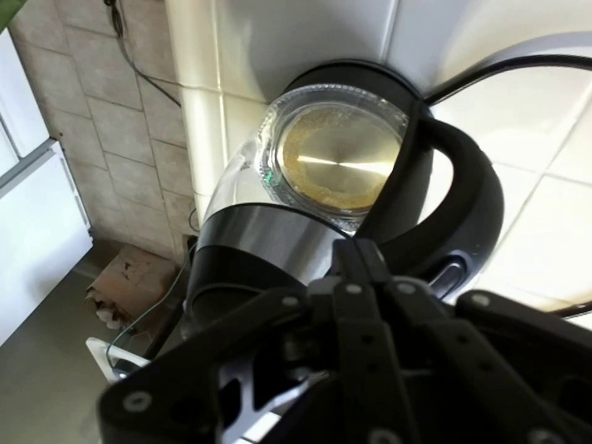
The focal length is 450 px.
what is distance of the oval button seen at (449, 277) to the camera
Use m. 0.233
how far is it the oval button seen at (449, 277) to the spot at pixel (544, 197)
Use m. 0.246
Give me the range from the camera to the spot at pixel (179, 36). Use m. 0.430
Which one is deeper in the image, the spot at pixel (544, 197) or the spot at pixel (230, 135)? spot at pixel (230, 135)
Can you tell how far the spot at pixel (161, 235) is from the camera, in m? 2.482
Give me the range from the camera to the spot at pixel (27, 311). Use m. 2.332
